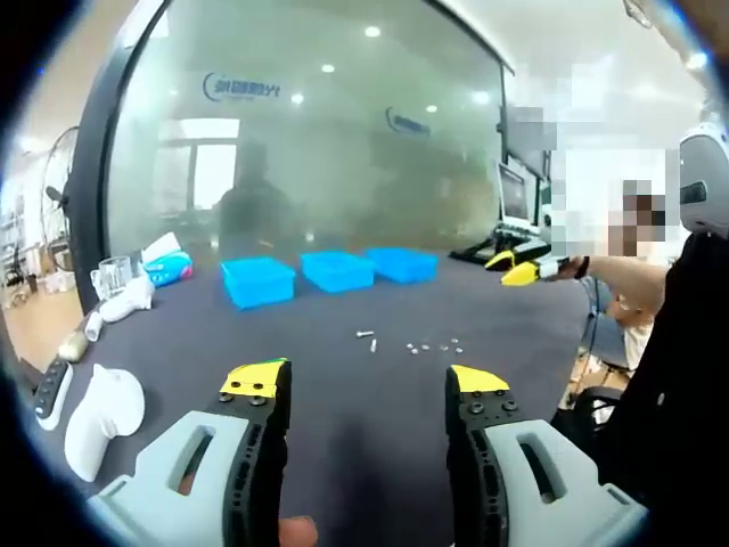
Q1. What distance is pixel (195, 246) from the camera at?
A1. I'd estimate 52.7 centimetres.

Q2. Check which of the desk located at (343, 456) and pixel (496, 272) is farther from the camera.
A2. I'd go with pixel (496, 272).

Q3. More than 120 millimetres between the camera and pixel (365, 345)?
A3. yes

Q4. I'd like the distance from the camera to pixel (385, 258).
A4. Somewhere near 60.4 centimetres.

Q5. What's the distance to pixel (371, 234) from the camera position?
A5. Roughly 85.7 centimetres from the viewpoint.

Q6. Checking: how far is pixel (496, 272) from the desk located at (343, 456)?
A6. About 71.5 centimetres apart.

